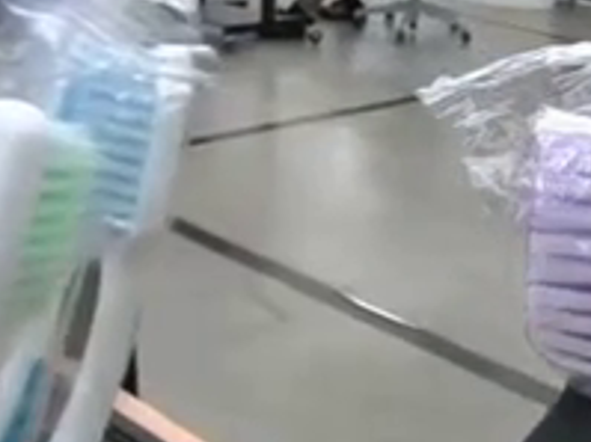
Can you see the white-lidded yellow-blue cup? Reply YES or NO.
NO.

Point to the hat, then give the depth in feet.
Not in frame.

